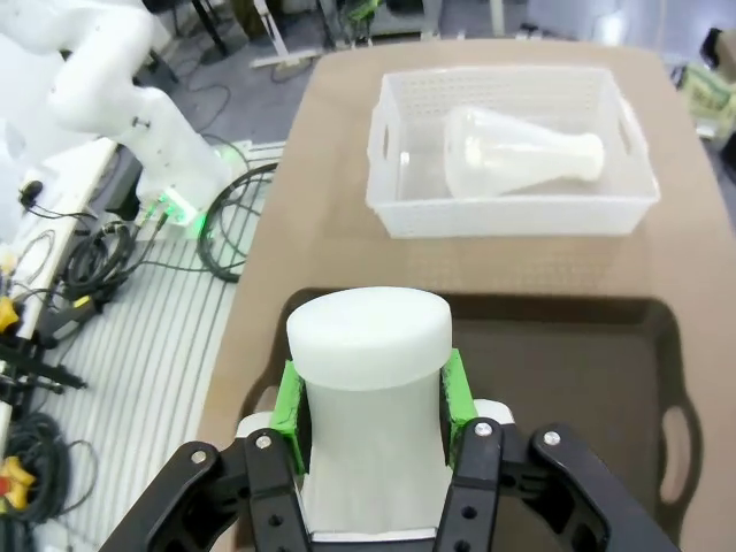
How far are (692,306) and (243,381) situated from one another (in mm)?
474

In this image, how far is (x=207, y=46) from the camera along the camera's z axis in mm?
2598

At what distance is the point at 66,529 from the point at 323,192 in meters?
0.809

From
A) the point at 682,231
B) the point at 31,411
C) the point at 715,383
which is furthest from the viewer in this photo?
the point at 31,411

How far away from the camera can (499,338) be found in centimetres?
37.2

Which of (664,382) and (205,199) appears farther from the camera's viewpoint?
(205,199)

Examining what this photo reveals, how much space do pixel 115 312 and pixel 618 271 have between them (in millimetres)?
829

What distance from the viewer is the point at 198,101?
223.1 centimetres

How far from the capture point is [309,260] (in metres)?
0.467

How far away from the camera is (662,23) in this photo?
3.714 feet

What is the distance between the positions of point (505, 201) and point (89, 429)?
0.801m

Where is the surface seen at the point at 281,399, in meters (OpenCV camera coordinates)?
(-0.028, 0.036, 0.126)

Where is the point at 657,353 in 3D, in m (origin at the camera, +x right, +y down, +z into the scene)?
(0.268, 0.063, 0.322)

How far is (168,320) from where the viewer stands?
2.209ft

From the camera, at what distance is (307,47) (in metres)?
2.228

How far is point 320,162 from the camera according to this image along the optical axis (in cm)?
53.5

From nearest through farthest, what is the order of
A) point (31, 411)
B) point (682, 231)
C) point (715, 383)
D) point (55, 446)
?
point (715, 383) < point (682, 231) < point (55, 446) < point (31, 411)

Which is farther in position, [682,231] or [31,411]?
[31,411]

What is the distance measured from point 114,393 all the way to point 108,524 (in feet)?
0.814

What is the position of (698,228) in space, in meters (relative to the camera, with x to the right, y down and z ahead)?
(0.372, -0.065, 0.365)

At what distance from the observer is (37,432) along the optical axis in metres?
0.643

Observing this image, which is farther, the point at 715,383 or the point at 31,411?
the point at 31,411

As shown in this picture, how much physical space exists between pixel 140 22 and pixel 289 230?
429mm
